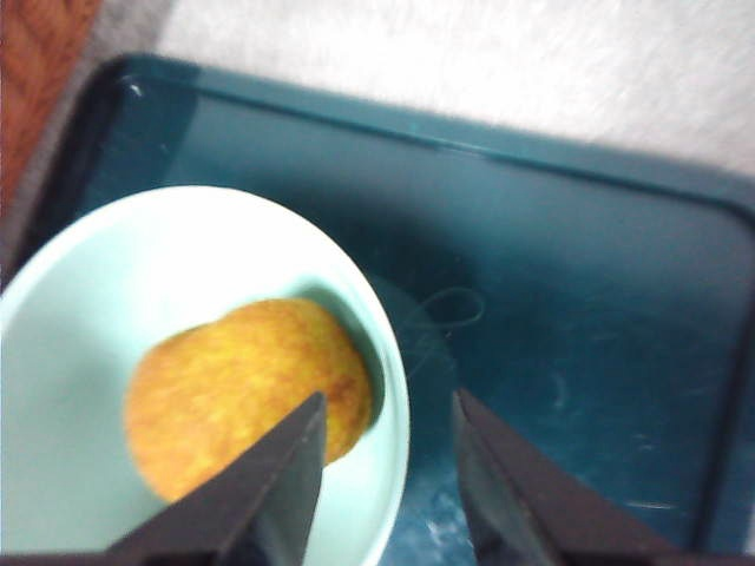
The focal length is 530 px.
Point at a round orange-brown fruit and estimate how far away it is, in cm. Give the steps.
Pixel: (242, 395)
Edges: (124, 423), (365, 365)
Size in pixels = √((365 − 124)² + (423 − 365)²) = 248 px
True size ≈ 7.0 cm
Depth = focal length × true size ÷ size in pixels = 530 × 7.0 ÷ 248 = 15.0 cm
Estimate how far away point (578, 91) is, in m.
0.186
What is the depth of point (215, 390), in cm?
13.8
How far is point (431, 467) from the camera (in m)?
0.171
